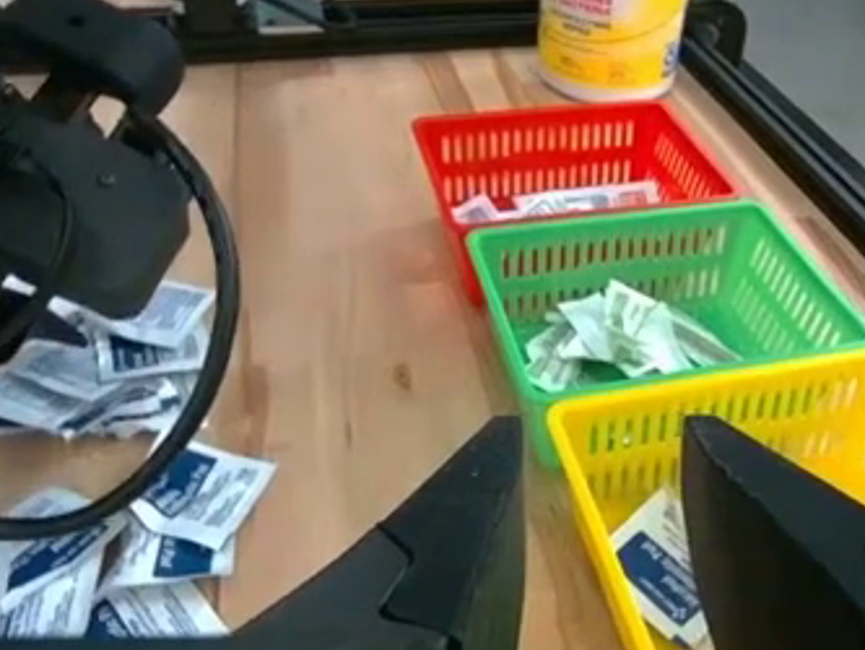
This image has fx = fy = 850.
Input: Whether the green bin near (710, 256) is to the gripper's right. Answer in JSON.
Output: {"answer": true}
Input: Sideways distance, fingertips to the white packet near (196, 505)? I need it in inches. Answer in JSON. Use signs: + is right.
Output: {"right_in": -5.7}
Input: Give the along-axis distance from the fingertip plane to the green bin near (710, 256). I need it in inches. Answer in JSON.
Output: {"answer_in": 12.7}
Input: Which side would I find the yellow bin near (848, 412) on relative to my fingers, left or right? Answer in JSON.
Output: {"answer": "right"}
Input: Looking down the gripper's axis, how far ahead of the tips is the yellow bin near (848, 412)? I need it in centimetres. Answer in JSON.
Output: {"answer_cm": 22.3}
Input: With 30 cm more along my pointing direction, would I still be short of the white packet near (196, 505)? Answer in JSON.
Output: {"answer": false}
